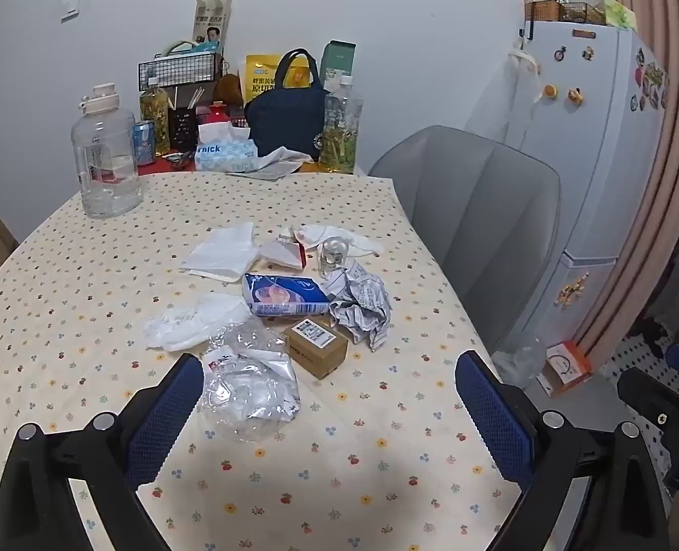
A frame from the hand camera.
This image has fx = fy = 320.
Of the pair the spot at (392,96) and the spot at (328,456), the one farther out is the spot at (392,96).
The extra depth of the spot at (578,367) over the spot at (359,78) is 14cm.
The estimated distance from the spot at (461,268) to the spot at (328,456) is 58cm.
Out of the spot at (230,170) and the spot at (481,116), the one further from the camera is the spot at (481,116).
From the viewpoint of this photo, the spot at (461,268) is 69cm away.
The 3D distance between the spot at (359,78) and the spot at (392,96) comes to 14cm.
